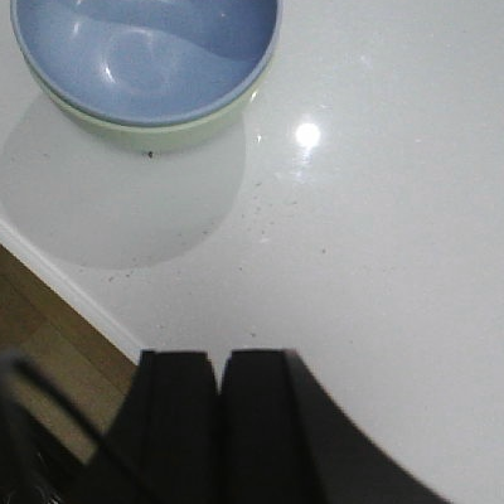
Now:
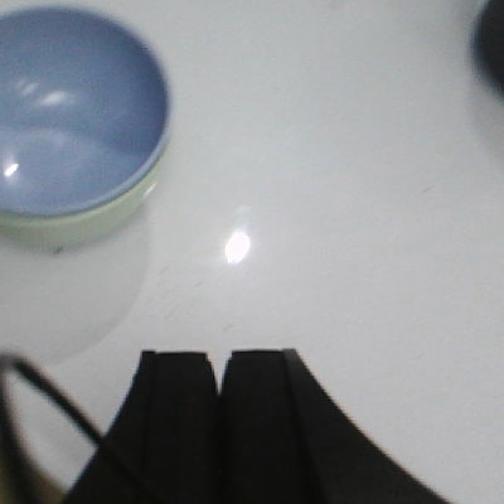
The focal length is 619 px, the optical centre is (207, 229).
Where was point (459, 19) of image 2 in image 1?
out of view
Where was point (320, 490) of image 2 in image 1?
on the gripper
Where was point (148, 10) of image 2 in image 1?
out of view
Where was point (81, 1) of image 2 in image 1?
out of view
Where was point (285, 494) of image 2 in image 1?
on the gripper
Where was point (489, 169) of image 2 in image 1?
out of view
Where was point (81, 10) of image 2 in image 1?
out of view
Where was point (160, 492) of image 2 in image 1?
on the gripper
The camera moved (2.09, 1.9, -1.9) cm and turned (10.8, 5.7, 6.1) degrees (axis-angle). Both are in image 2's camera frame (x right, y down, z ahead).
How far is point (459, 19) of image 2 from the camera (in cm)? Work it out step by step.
In image 1: out of view, so can't triangulate
Estimated depth: about 51.7 cm
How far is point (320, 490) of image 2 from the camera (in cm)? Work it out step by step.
In image 1: it moves with the camera, so can't triangulate
Estimated depth: about 7.6 cm
